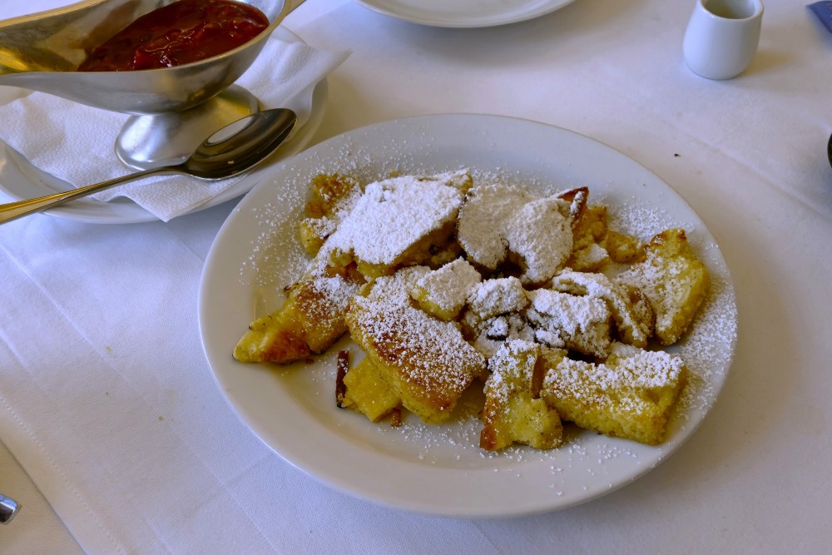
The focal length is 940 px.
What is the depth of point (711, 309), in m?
0.487
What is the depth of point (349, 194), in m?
0.563
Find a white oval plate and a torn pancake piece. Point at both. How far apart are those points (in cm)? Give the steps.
White oval plate: pixel (415, 443), depth ~ 46.4 cm
Torn pancake piece: pixel (413, 346), depth ~ 47.1 cm
Gap across the image ~ 4.7 cm
Depth gap = 47.1 - 46.4 = 0.7 cm
Straight-line distance = sqrt(gap across the image**2 + depth gap**2) = sqrt(4.7**2 + 0.7**2) = 4.8 cm
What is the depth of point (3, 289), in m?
0.558
